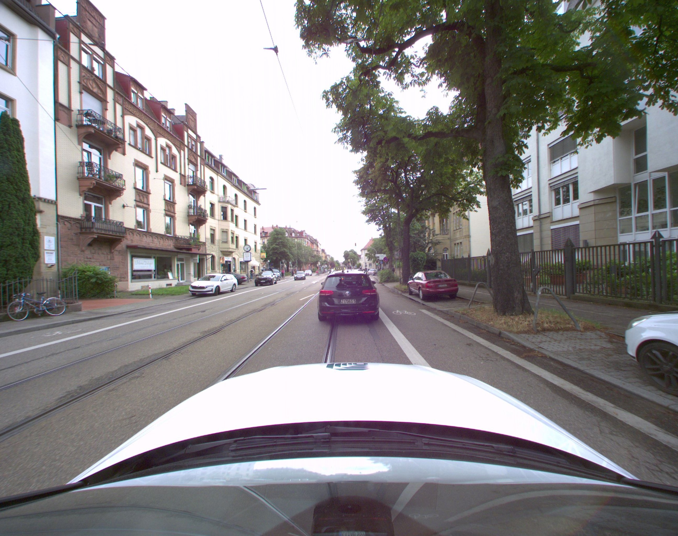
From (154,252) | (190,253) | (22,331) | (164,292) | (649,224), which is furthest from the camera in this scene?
(190,253)

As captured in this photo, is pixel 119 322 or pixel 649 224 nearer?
pixel 119 322

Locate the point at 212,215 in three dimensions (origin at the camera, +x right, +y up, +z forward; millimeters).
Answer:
(-17725, 6744, 34215)

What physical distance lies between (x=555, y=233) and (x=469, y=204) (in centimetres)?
1004

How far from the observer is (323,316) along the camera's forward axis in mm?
6959

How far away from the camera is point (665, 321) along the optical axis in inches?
121

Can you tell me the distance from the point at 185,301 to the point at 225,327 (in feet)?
28.8

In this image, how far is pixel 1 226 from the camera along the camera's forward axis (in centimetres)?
888

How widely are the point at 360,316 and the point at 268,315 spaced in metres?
3.18

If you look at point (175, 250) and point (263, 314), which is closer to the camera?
point (263, 314)

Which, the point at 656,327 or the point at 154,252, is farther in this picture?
the point at 154,252

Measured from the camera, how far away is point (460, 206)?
60.9 feet

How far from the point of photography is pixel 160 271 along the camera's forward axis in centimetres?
2512

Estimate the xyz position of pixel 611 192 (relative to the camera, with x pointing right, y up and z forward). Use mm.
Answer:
(14857, 4070, 14100)

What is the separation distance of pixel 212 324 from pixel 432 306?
8078 millimetres

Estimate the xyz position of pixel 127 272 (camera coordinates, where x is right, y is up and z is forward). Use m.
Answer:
(-17.28, -0.43, 20.25)

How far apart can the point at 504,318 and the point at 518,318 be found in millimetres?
305

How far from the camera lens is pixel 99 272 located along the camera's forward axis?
15.4 m

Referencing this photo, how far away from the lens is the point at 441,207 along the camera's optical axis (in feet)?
58.0

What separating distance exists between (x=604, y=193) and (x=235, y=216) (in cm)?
3933

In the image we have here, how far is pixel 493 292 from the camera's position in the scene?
7108 millimetres

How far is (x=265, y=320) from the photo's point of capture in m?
7.57

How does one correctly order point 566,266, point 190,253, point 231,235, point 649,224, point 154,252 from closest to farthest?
point 566,266 → point 649,224 → point 154,252 → point 190,253 → point 231,235
